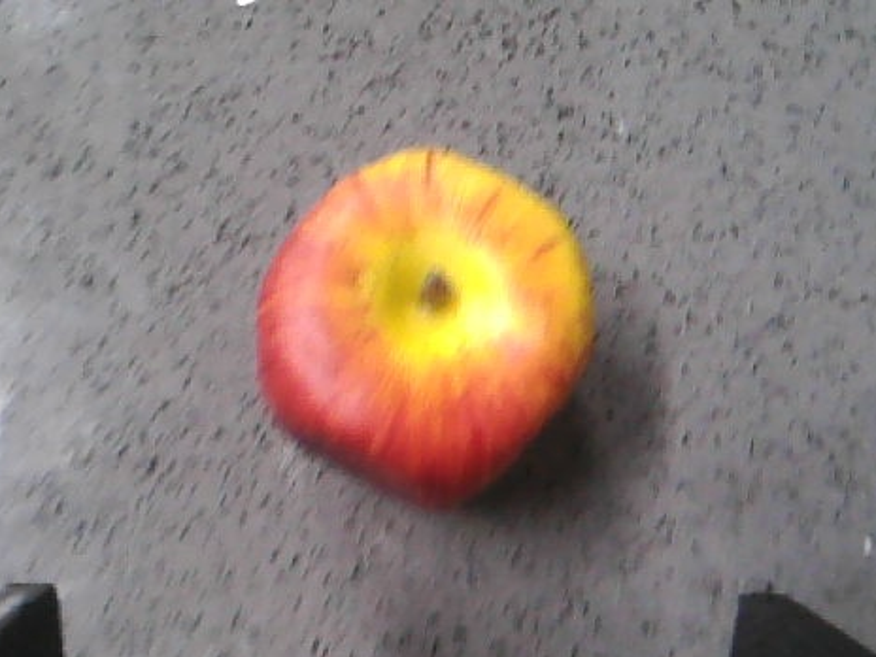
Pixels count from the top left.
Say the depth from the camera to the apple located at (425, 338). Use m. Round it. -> Roughly 0.17m from the viewpoint.
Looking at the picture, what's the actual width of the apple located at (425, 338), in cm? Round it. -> It's about 6cm across.
